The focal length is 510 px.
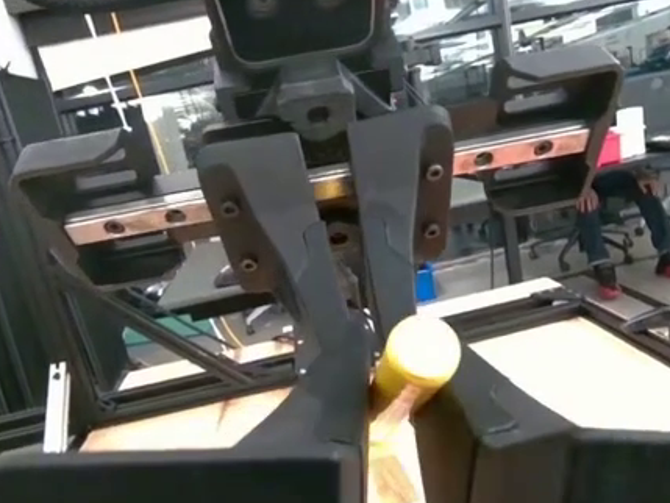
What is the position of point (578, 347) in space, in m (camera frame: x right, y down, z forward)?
(0.322, 0.127, 0.662)

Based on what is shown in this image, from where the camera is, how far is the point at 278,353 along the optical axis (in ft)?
2.589

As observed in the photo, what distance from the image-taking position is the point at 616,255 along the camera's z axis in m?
3.343

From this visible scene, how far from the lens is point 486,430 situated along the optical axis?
60 millimetres

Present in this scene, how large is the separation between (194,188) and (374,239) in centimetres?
6.5

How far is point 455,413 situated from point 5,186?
72.2 centimetres

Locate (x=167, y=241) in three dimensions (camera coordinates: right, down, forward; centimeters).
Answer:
(-6.0, -0.4, 18.1)

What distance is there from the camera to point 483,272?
338.0 cm

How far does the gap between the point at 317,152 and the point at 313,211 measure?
0.030m

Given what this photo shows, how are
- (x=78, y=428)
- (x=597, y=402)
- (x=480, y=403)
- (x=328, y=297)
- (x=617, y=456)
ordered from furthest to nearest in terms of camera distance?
(x=78, y=428) → (x=597, y=402) → (x=328, y=297) → (x=480, y=403) → (x=617, y=456)

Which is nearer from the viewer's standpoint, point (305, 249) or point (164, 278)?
point (305, 249)

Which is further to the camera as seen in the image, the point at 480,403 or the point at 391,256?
the point at 391,256

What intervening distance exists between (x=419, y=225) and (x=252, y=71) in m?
0.069

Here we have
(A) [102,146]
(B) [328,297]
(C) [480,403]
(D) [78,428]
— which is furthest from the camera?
(D) [78,428]

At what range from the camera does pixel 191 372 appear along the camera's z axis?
2.687 feet

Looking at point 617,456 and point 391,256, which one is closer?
point 617,456

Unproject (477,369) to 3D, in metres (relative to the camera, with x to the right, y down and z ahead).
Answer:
(0.022, 0.018, 0.078)

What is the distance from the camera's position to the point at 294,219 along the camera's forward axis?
0.133 meters

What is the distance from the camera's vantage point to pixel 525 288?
2.910 ft

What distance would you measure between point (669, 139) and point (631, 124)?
0.732 feet

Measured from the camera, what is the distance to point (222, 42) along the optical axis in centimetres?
14.5

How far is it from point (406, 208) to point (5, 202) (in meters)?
0.671

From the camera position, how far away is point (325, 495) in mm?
35
